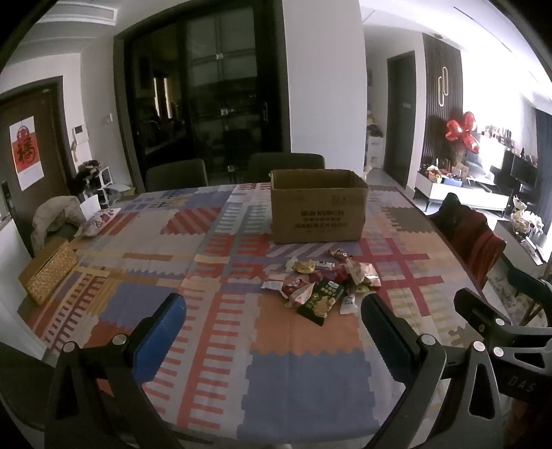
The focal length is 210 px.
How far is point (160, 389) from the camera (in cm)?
23.9
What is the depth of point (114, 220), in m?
0.750
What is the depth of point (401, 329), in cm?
7.0
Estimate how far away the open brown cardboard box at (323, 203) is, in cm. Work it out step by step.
Actual span ≈ 22.8 cm
Edge pixels: (270, 205), (367, 202)
Span in pixels = √((367 − 270)² + (205 − 202)²) = 97 px
Depth = focal length × actual span / span in pixels = 210 × 22.8 / 97 = 49.4 cm
